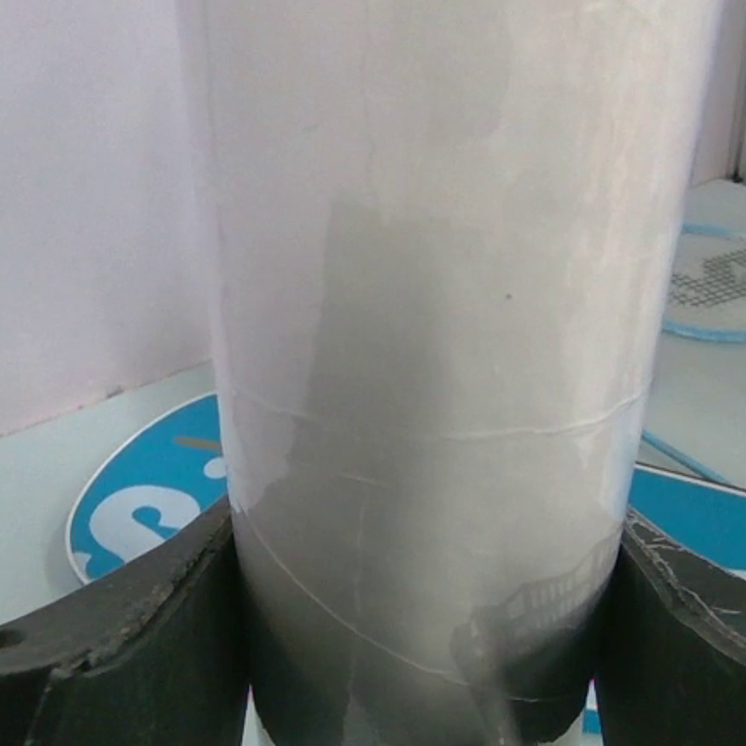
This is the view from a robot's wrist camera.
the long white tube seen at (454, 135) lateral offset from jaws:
Right 0.4 cm.
